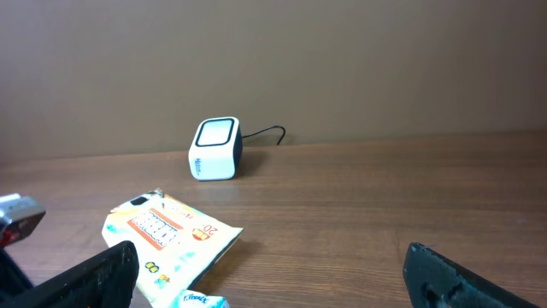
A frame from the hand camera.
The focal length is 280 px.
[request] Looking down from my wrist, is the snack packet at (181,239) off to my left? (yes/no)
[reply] Yes
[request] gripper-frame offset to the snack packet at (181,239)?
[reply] Left 11.2 cm; down 16.9 cm; forward 19.6 cm
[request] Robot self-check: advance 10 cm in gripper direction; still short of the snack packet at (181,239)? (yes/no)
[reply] Yes
